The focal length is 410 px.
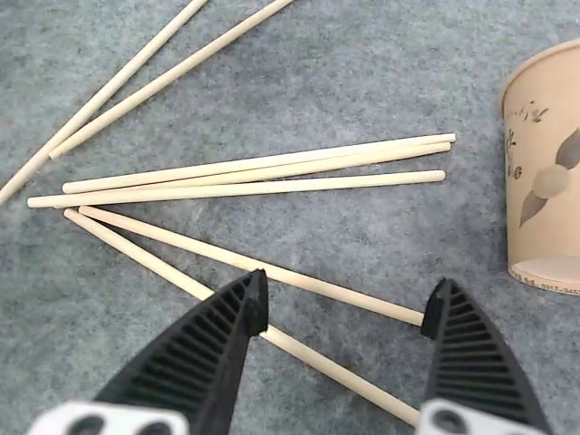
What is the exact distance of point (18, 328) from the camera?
0.557ft

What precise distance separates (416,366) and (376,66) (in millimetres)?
157

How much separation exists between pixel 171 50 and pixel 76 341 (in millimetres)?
159

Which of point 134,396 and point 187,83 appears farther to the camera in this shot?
point 187,83

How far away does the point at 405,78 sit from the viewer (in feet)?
0.740

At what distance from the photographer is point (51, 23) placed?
24.1cm

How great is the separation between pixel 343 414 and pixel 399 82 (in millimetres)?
167

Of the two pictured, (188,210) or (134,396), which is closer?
(134,396)

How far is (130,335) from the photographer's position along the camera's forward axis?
0.168 meters

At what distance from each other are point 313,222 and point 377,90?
8.6cm

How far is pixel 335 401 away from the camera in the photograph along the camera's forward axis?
157 millimetres

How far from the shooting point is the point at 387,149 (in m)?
0.201

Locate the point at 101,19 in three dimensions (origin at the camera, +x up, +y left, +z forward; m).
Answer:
(0.114, 0.108, 0.242)

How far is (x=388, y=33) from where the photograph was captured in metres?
0.240

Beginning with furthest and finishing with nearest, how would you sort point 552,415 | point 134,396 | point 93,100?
point 93,100
point 552,415
point 134,396

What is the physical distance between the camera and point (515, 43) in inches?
9.42

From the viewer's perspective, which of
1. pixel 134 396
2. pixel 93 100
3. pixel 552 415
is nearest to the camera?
pixel 134 396

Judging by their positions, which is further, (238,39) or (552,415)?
(238,39)

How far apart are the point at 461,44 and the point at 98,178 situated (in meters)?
0.211

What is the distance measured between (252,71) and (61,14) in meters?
0.122

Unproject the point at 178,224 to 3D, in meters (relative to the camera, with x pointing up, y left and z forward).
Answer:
(-0.005, 0.049, 0.188)

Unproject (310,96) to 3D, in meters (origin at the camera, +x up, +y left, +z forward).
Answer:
(0.063, -0.013, 0.220)

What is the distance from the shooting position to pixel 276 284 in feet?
0.576
